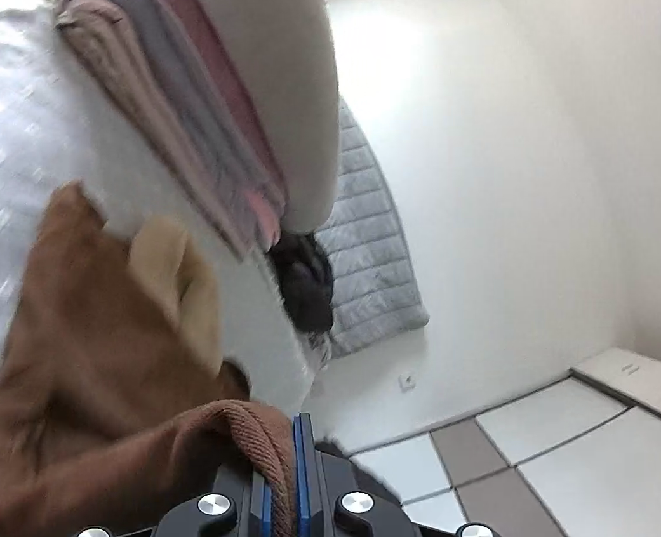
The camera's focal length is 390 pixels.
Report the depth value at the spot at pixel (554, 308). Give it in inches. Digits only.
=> 90.6
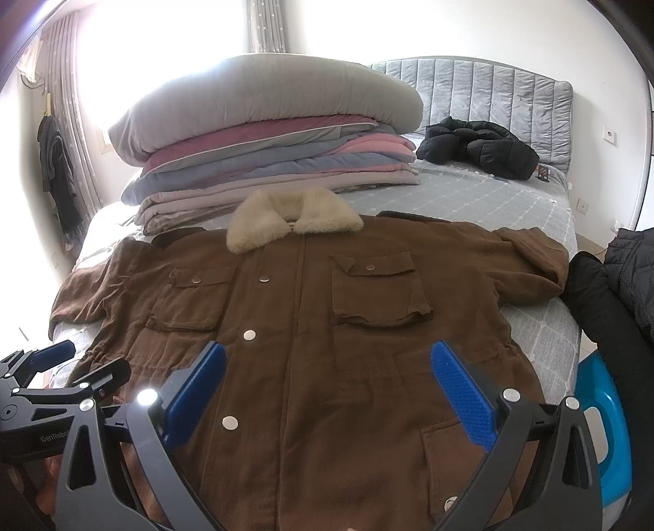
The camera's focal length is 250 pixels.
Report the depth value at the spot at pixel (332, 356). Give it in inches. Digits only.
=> 10.9
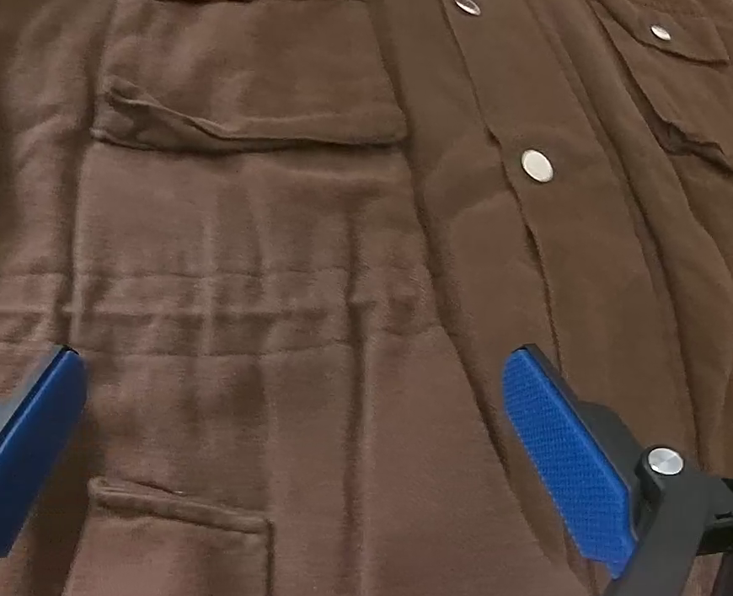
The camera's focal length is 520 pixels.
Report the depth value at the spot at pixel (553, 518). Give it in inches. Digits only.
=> 5.9
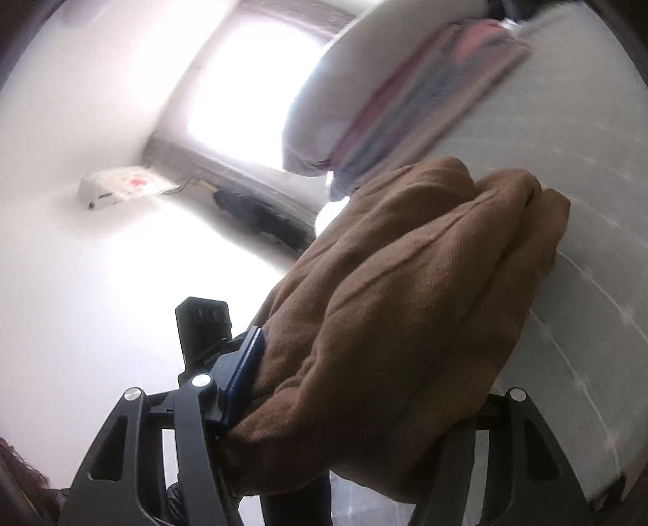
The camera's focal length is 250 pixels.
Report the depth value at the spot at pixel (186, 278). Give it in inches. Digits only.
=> 55.9
